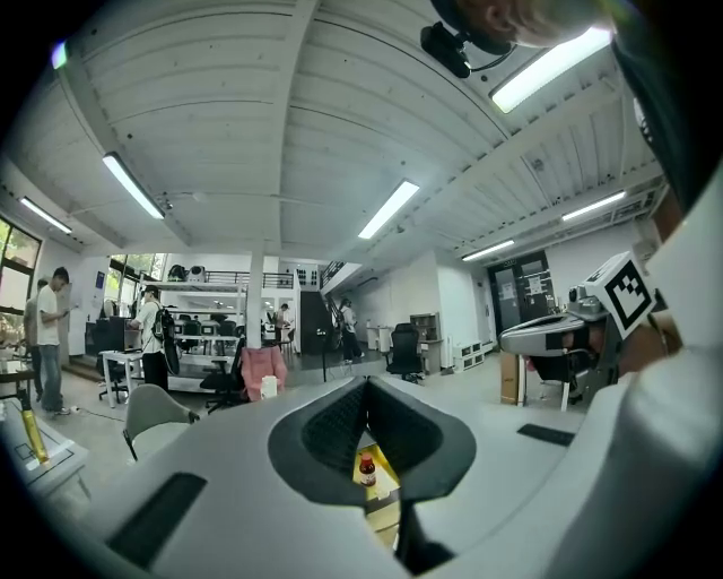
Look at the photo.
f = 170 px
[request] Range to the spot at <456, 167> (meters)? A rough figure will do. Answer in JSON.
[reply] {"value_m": 1.63}
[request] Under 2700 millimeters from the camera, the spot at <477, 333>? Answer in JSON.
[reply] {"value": false}
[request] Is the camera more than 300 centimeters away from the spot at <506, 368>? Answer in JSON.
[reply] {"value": false}
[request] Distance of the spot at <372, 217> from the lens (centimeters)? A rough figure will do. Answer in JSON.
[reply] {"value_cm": 204}
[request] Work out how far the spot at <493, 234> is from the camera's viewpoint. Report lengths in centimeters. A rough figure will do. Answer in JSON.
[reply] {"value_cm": 312}
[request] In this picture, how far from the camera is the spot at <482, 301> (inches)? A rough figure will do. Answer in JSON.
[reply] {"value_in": 177}
